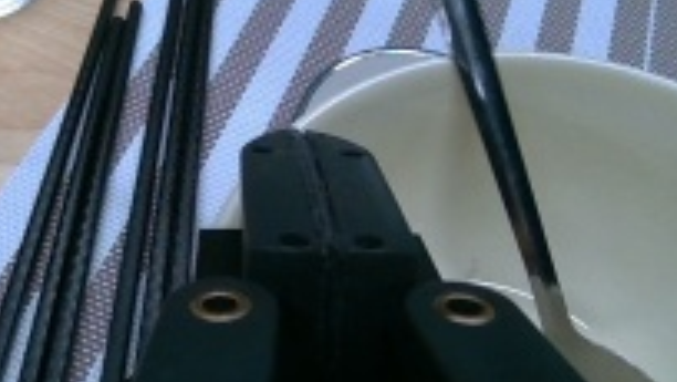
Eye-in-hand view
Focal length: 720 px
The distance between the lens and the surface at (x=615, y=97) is 14.6 centimetres.
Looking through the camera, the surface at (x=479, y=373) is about 6.7 centimetres away.
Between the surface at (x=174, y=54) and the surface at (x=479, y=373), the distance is 17.8 centimetres.
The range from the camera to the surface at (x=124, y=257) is 18.3 centimetres.
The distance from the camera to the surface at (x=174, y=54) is 22.2 centimetres.
